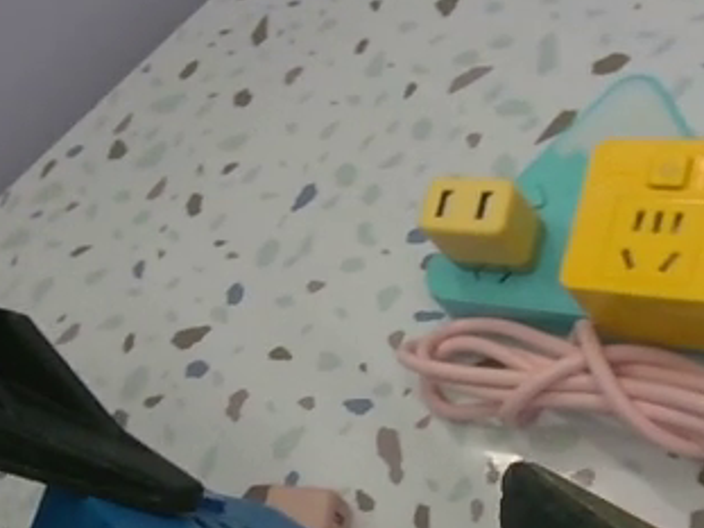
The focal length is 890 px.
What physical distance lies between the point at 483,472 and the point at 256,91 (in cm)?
34.0

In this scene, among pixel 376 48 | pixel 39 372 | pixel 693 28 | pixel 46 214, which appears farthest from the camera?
pixel 46 214

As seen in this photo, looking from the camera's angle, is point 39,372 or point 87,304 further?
point 87,304

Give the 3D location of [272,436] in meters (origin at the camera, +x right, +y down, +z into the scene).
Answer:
(-0.041, 0.088, 0.450)

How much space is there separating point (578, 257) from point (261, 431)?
198mm

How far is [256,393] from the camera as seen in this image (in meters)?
0.472

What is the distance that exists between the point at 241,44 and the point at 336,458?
0.360 meters

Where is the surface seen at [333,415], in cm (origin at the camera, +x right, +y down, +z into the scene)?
(-0.9, 7.6, 44.4)

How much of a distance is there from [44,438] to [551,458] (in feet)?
0.895

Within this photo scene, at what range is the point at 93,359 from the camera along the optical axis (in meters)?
0.542

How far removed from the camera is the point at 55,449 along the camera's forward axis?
0.516ft

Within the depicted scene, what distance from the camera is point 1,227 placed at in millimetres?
674

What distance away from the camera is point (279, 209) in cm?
54.9

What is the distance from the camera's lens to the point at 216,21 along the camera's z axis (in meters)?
0.708

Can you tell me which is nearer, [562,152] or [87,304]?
[562,152]

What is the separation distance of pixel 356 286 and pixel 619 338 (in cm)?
16.0

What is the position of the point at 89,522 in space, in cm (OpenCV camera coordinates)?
(-4.8, 4.7, 15.3)

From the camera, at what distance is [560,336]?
0.409m

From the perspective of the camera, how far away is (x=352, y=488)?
1.360ft

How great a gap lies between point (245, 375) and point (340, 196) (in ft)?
0.404

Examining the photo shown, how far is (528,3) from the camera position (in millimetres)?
563

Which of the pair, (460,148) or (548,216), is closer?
(548,216)

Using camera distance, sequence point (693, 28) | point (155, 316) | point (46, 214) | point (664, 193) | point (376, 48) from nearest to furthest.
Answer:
point (664, 193) → point (693, 28) → point (155, 316) → point (376, 48) → point (46, 214)
